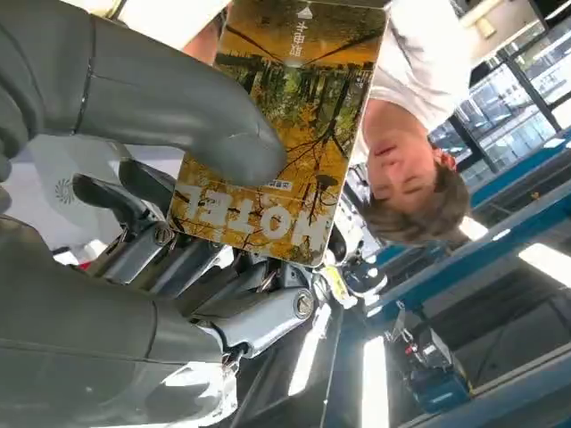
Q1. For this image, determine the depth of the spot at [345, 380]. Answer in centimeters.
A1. Around 346.1 cm.

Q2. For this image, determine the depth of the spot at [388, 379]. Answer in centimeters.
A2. Around 300.3 cm.

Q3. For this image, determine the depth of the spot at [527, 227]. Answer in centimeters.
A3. Around 370.6 cm.

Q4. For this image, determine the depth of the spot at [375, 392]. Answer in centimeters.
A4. Around 291.0 cm.

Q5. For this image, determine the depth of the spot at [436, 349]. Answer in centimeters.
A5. Around 206.7 cm.

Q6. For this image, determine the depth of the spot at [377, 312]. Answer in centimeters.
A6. Around 417.6 cm.

